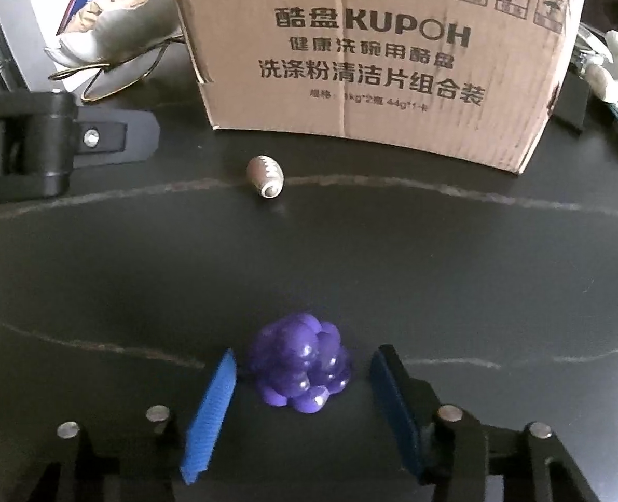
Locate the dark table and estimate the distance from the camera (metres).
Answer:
(495, 291), 0.139 metres

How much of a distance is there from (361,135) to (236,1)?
0.119 meters

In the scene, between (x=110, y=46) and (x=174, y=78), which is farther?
(x=174, y=78)

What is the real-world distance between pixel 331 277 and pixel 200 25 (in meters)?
0.171

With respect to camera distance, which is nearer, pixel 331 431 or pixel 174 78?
pixel 331 431

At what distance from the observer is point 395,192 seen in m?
0.180

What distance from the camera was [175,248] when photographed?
16.8 centimetres

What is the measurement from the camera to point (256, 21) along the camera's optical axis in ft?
0.481

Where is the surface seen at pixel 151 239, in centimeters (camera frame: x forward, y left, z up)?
(17.3, 9.3, 0.8)

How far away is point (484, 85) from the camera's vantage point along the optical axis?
0.143 m

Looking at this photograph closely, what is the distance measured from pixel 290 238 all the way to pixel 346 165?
66mm

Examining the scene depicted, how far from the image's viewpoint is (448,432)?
0.061 metres

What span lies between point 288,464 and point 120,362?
93mm

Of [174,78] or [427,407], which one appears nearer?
[427,407]

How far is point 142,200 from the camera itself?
194 millimetres

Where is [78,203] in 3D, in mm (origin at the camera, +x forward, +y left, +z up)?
(203, 183, 40)

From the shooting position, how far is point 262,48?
16.2 cm

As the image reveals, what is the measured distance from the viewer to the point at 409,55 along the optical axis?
5.68 inches
